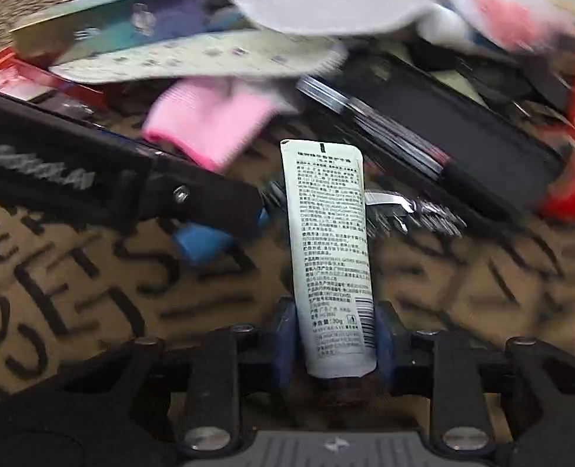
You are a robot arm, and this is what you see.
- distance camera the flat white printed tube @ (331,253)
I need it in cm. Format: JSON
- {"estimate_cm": 13.9}
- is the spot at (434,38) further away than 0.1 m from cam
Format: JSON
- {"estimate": true}
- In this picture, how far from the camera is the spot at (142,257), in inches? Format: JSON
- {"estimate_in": 7.8}
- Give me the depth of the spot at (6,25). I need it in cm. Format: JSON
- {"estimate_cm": 51.3}
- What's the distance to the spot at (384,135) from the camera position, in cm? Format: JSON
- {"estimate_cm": 20.5}
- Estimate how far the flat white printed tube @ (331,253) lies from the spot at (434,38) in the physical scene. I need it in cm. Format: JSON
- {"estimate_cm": 20.0}
